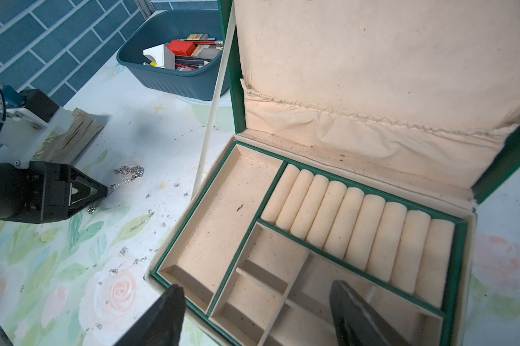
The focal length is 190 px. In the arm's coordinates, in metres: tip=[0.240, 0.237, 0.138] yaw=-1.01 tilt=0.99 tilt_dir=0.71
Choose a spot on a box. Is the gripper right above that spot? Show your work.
Box: pixel (227, 209)
Going straight down, the gripper lands at: (274, 293)
Gap right in the picture: about -0.048 m
Gap up in the picture: about 0.074 m
Picture right, in the arm's axes = (cos(yaw), sin(yaw)) = (cos(-1.01), sin(-1.01)) = (0.532, -0.847)
Picture up, in the arm's axes = (-sin(yaw), cos(yaw)) = (0.847, 0.532)
Move = gap right * picture right + gap up * picture up = -0.048 * (0.532, -0.847) + 0.074 * (0.847, 0.532) = (0.037, 0.080) m
Goal = tip + move = (0.240, 0.237) + (0.037, 0.080) = (0.277, 0.317) m
Distance to move = sqrt(0.037^2 + 0.080^2) = 0.088 m
Lined up (within 0.02 m)? 0.088 >= 0.02, so no
